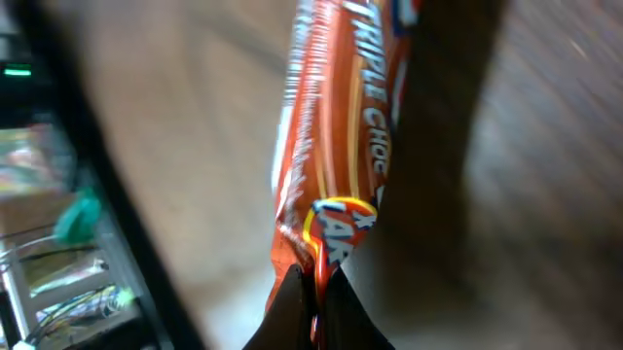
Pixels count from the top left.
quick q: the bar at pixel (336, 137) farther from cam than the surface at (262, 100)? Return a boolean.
False
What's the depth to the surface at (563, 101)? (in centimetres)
7.3 centimetres.
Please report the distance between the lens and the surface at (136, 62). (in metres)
0.211 metres.
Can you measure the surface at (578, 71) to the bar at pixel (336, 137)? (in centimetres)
5.6 centimetres.
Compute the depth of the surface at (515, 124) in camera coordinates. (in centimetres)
8.0 centimetres.
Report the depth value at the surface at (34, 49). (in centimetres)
30.5 centimetres.
